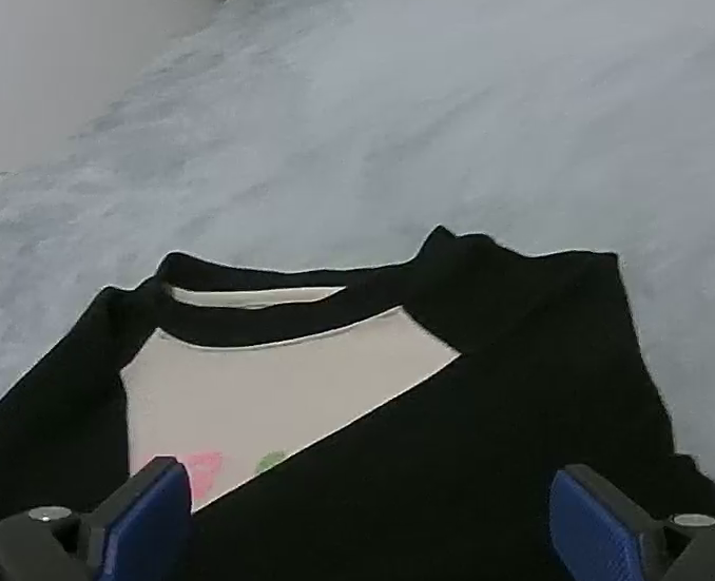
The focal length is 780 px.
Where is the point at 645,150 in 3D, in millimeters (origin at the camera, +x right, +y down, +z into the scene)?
(162, -79, 416)

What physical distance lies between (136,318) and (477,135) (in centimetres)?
24.8

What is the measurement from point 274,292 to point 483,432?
0.167 meters

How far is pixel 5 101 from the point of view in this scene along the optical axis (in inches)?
63.51

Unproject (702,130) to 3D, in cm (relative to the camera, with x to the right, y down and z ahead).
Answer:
(19.7, -9.2, 41.3)

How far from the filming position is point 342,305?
358 mm

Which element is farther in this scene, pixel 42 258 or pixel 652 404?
pixel 42 258

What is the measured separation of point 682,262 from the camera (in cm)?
31.8

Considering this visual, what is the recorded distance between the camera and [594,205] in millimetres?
383

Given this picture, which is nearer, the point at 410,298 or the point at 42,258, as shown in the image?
the point at 410,298

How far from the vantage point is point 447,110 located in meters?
0.558

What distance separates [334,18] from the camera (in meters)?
0.962

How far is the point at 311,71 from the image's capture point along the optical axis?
0.780m

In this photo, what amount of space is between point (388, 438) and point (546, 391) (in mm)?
57

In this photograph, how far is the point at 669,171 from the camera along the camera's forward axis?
0.387 meters

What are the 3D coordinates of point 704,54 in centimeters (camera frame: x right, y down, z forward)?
(24.7, -16.9, 50.5)

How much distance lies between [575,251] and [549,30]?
39.7cm

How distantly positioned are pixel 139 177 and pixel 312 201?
22.9cm

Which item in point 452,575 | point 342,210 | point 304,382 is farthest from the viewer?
point 342,210

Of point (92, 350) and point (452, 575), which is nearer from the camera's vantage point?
point (452, 575)

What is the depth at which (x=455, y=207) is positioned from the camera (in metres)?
0.427

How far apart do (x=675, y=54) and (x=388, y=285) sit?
31.9cm

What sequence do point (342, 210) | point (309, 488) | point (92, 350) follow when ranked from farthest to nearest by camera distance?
point (342, 210), point (92, 350), point (309, 488)
